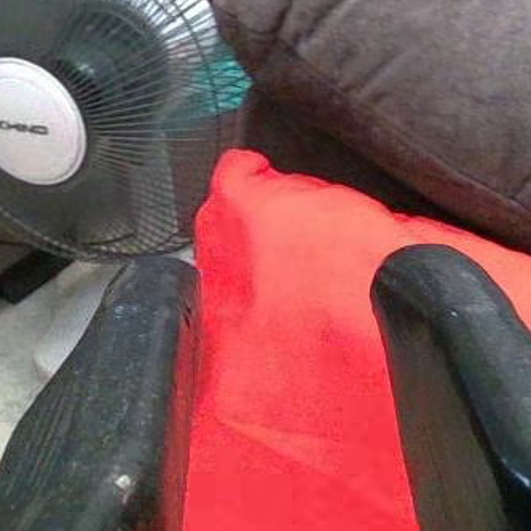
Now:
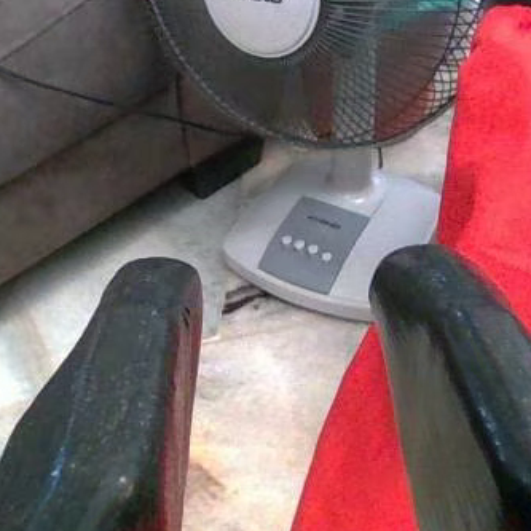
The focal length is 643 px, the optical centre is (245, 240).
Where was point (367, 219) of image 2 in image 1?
hidden
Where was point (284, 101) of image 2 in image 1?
[66, 223]
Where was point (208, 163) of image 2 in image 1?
[15, 268]
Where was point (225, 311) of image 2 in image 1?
hidden
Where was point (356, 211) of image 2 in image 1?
hidden
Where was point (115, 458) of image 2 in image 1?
on the gripper
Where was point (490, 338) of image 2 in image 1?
on the gripper
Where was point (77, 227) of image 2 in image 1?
out of view
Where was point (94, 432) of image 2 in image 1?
on the gripper
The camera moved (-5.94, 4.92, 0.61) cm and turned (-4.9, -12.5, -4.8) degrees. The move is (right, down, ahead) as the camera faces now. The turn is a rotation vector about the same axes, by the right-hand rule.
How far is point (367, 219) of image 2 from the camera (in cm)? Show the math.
Same point in image 1: hidden, so can't triangulate
Depth ≈ 77.3 cm
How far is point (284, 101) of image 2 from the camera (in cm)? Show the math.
Same point in image 1: (66, 223)
Lens distortion: small
With the camera's turn undone = (66, 223) rotated by (4.9, 12.5, 4.8) degrees = (214, 160)
Disparity in x = 214 − 284 = -70 px
Pixels from centre = 214 − 245 = -31 px
Depth = (focal length × move right − pixels from centre × move ahead) / disparity = (643 × (-5.94) − (-31) × 0.61) / (-70) = (-3819.42 − (-18.91)) / (-70) = -3800.51 / (-70) = 54.3 cm
